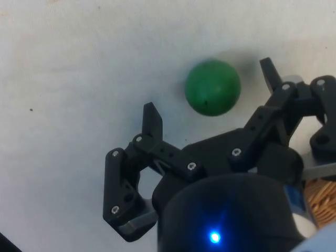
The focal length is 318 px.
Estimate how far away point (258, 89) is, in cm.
27.1
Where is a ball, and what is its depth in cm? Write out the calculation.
Pixel: (212, 87)
Edges: (212, 59), (212, 116)
Apparent size = 116 - 59 = 57 px
Actual size ≈ 4.3 cm
Distance = focal length * actual size / apparent size = 318 * 4.3 / 57 = 24.0 cm
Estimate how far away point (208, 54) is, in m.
0.254
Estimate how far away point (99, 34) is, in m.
0.252
